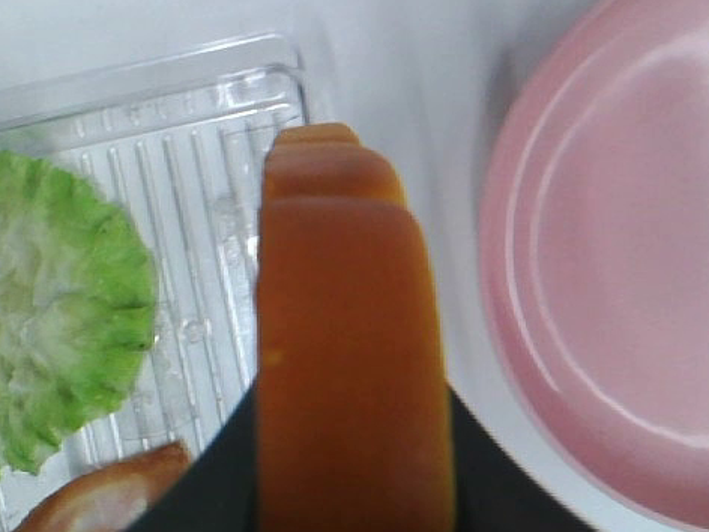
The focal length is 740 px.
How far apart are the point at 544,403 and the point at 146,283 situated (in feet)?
0.518

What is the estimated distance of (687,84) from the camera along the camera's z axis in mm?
271

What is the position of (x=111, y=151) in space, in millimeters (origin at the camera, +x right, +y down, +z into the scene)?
(-94, -45, 286)

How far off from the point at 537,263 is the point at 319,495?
0.726 feet

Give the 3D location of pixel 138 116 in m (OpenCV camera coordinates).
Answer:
(-0.084, -0.058, 0.284)

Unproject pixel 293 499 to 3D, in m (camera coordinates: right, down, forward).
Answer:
(-0.006, 0.022, 0.072)

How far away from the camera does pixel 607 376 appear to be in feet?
0.943

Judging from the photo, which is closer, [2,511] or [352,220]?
[352,220]

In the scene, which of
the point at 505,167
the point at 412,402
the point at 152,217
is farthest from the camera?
the point at 152,217

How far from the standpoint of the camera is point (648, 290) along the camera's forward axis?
0.929 ft

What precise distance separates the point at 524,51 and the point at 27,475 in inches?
10.12

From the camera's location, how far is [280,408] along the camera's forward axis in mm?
73

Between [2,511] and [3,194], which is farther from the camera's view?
[2,511]

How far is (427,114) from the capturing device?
281 mm

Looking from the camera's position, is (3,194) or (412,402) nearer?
(412,402)

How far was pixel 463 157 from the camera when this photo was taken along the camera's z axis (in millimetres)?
283

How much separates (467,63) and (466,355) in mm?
113

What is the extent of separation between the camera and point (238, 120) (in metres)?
0.283

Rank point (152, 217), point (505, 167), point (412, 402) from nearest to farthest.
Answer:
point (412, 402)
point (505, 167)
point (152, 217)

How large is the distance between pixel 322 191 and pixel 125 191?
0.214 meters

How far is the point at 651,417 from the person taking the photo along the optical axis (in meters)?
0.289

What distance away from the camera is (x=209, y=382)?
0.297m

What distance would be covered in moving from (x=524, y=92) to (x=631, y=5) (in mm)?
49
